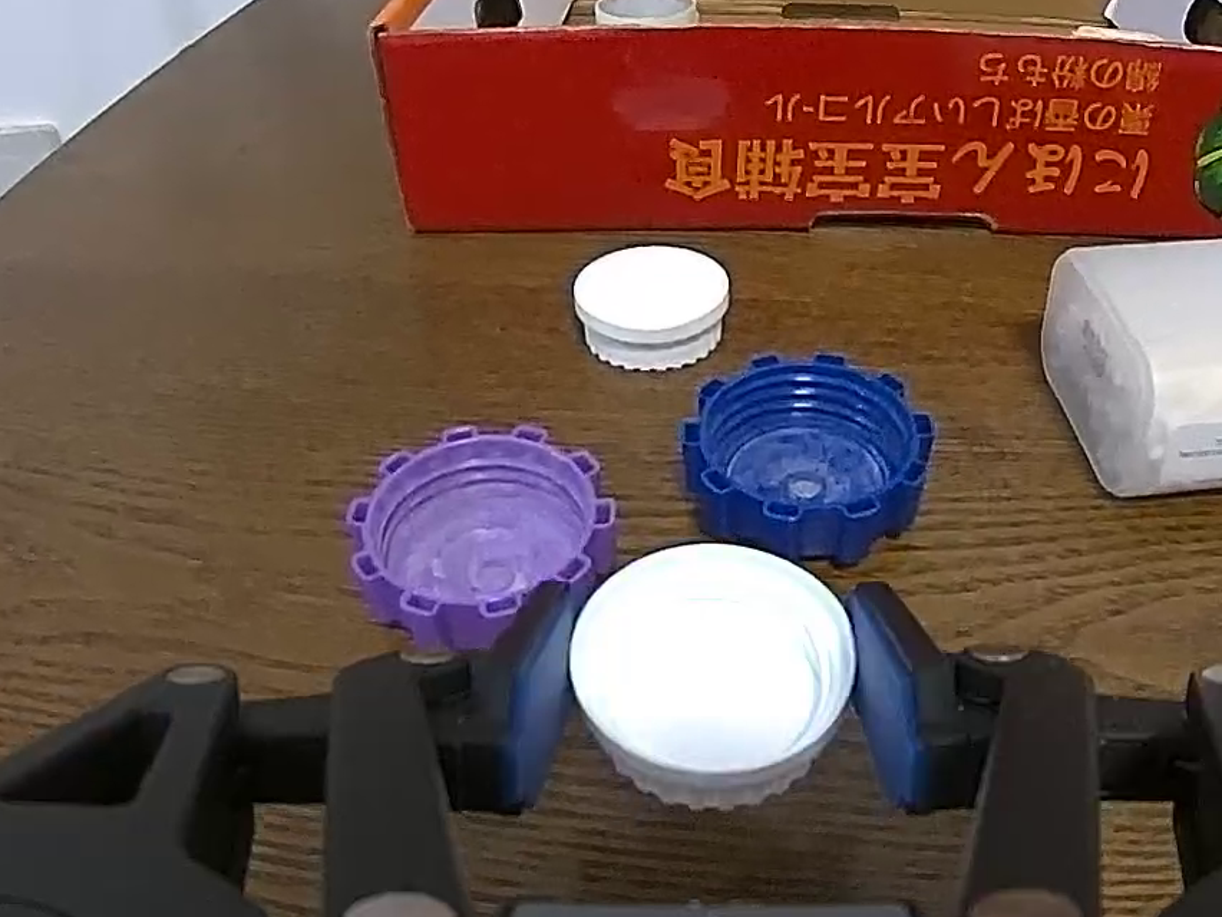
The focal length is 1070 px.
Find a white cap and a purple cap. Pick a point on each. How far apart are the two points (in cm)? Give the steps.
White cap: at (654, 310), depth ≈ 27.1 cm
Purple cap: at (479, 517), depth ≈ 21.1 cm
Offset across the image ≈ 5.4 cm
Depth offset = 27.1 − 21.1 = 6.0 cm
Straight-line distance = √(offset across the image² + depth offset²) = √(5.4² + 6.0²) = 8.1 cm
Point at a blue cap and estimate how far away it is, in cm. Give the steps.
Position in the image: (806, 459)
Edge pixels: (682, 429), (926, 479)
Size in the image = √((926 − 682)² + (479 − 429)²) = 249 px
Actual size ≈ 5.3 cm
Distance from the camera = focal length × actual size ÷ size in the image = 1070 × 5.3 ÷ 249 = 22.8 cm
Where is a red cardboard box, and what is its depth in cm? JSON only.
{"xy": [894, 50], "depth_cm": 29.5}
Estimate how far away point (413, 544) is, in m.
0.205
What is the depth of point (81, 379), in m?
0.275
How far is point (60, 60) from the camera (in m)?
0.789
